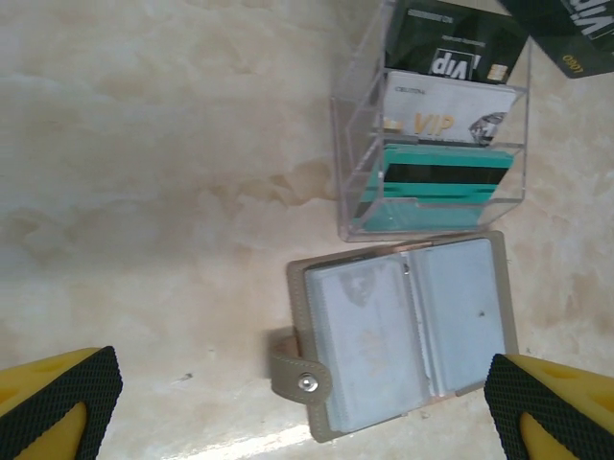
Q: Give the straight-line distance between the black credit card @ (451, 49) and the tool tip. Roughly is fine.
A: 20 cm
